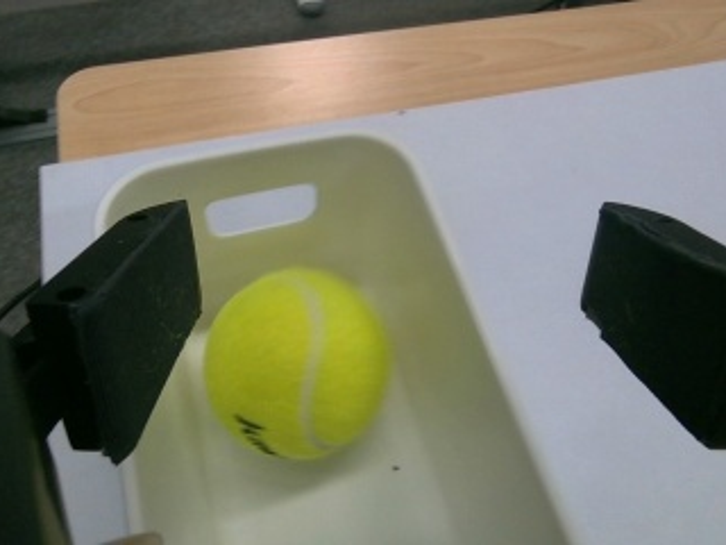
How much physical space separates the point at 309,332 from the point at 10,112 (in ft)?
4.265

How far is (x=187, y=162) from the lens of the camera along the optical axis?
15.7cm

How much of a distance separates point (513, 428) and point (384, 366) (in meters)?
0.054

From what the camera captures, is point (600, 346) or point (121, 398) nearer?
point (121, 398)

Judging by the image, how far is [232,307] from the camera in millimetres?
164

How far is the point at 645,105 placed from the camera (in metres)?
0.328

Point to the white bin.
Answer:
(470,375)

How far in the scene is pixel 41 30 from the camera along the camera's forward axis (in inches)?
51.58

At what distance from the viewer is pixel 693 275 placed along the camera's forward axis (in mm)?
76

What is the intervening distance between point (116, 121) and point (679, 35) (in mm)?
442

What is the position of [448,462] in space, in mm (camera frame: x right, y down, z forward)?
(31, 69, 180)

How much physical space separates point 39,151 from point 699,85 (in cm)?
125.1

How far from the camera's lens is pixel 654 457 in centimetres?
21.7

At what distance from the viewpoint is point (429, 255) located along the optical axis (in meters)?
0.156

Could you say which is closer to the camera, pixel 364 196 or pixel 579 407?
pixel 364 196

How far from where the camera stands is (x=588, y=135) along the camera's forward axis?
1.017ft

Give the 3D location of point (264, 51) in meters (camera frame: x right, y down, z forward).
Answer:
(-0.071, -0.160, 0.355)

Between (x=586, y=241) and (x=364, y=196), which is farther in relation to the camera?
(x=586, y=241)
